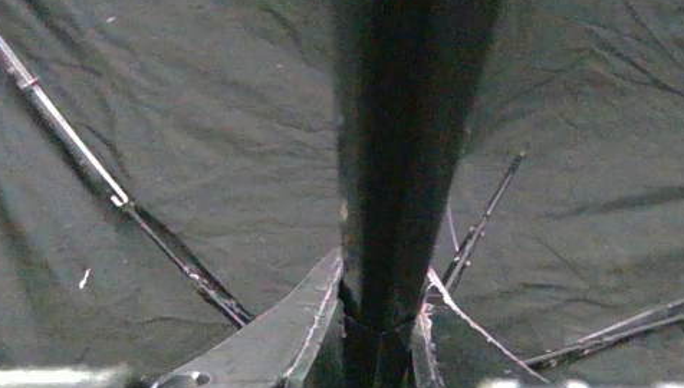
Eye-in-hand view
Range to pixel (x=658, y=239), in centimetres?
about 31.2 centimetres

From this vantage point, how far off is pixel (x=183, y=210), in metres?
about 0.321 metres

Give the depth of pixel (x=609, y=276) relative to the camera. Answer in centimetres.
about 30.9 centimetres

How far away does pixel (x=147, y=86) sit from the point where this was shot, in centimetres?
about 34.2 centimetres

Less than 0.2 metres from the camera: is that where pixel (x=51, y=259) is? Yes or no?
no

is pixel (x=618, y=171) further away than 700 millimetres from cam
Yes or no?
no

